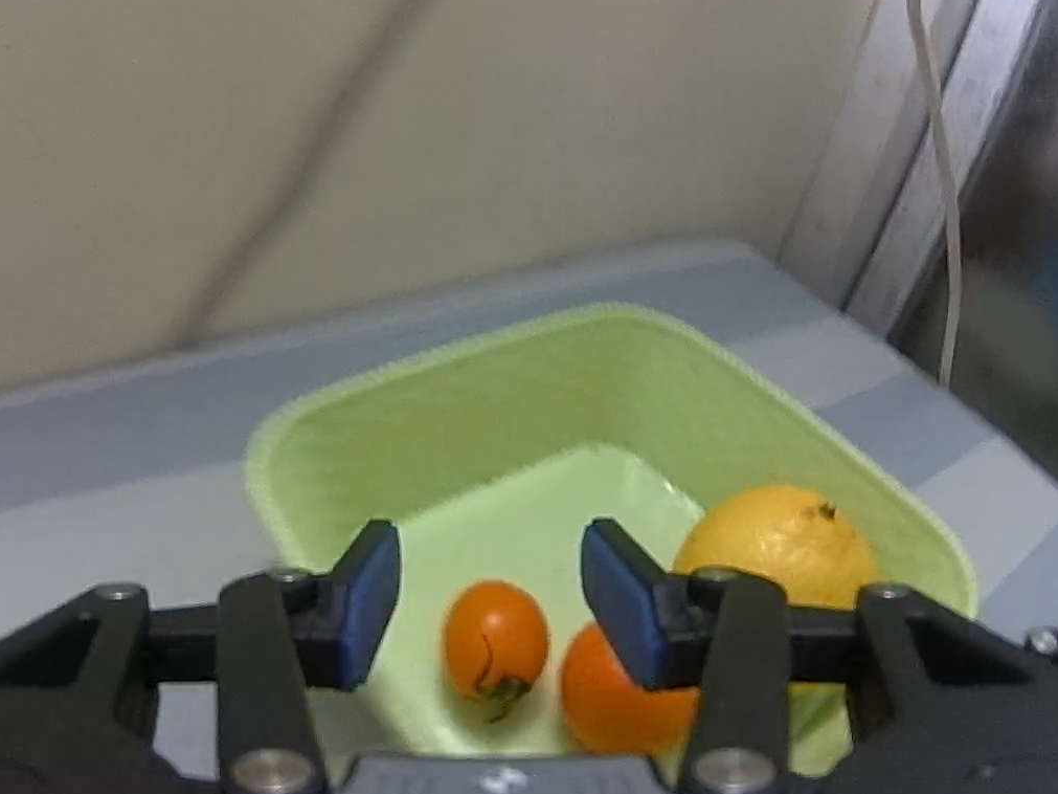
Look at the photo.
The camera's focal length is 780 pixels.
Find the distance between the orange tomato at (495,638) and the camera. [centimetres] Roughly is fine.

19 cm

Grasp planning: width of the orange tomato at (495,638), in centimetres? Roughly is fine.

3 cm

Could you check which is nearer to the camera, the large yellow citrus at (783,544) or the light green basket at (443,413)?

the large yellow citrus

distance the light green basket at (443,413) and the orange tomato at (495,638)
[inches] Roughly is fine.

3 in

